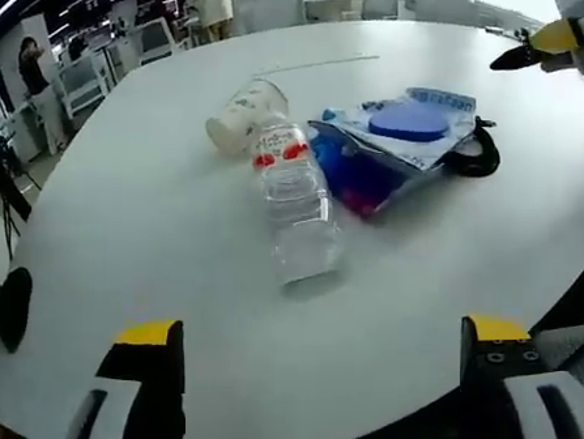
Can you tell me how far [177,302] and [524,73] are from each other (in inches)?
35.45

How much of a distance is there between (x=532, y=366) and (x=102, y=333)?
273 millimetres

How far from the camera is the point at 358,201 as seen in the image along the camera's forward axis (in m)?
0.221

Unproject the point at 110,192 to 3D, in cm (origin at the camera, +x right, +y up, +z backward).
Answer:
(-24.1, 3.0, -30.6)

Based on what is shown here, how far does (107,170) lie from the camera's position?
0.345m

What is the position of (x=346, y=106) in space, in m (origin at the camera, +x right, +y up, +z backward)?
(0.076, 0.161, -0.366)

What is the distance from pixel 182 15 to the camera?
8.051 feet

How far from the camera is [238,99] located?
282 mm

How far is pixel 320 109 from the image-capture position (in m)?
0.368

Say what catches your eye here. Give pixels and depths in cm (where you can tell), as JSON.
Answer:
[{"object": "white table", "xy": [157, 244], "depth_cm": 23.6}, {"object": "paper cup", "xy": [244, 115], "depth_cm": 27.8}, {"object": "clear plastic bottle", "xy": [294, 196]}, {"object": "blue-and-white plastic packet", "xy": [371, 162]}]

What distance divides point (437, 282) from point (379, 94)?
0.321 m

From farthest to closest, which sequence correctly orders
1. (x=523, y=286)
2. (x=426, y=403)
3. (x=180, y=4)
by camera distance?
(x=180, y=4), (x=523, y=286), (x=426, y=403)

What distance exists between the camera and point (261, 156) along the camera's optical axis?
0.693 ft

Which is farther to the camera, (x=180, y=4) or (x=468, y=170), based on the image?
(x=180, y=4)

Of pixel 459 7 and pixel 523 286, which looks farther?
pixel 459 7

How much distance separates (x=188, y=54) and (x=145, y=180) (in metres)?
0.781

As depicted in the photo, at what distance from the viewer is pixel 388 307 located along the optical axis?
171 mm

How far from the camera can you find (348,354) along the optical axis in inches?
6.10
